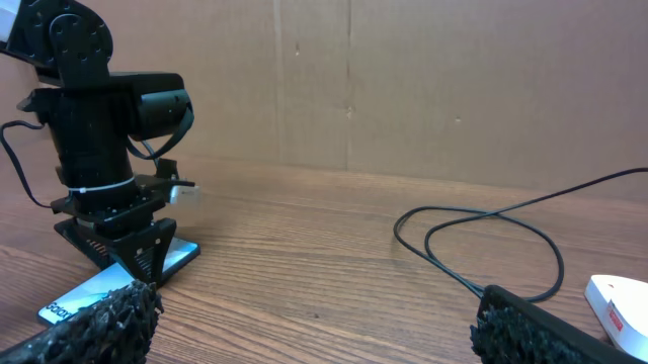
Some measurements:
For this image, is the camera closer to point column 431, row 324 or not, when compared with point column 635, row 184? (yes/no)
yes
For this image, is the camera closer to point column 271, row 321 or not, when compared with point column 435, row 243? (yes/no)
yes
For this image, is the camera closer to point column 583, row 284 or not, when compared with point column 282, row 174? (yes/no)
yes
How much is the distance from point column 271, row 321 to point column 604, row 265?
39.0 cm
